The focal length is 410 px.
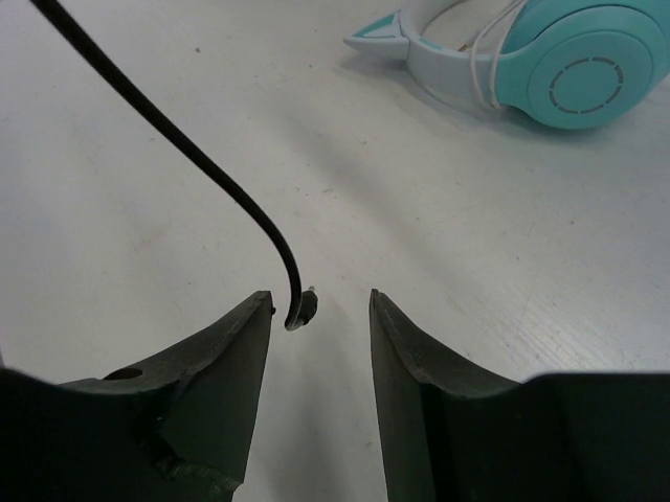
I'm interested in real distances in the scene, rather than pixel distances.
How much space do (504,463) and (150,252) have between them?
0.793 ft

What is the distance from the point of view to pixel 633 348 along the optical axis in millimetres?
186

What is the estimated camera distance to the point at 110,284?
0.237 meters

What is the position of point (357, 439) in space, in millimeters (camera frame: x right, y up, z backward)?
(10, -81, -181)

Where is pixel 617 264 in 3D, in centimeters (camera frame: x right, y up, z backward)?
(14.4, -0.3, -20.7)

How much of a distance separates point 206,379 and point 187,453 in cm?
1.3

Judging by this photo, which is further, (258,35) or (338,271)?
(258,35)

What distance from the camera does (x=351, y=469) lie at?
175 millimetres

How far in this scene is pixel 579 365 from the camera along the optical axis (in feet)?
0.607

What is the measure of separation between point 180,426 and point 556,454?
0.052 metres

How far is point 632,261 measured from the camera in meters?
0.207

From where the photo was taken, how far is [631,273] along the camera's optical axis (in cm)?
20.4

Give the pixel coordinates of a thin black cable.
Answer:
(209,166)

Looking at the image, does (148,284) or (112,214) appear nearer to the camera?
(148,284)

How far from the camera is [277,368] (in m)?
0.201

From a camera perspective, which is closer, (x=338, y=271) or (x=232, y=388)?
(x=232, y=388)

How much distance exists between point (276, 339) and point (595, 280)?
0.535 feet

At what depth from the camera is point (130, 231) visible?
0.256 m
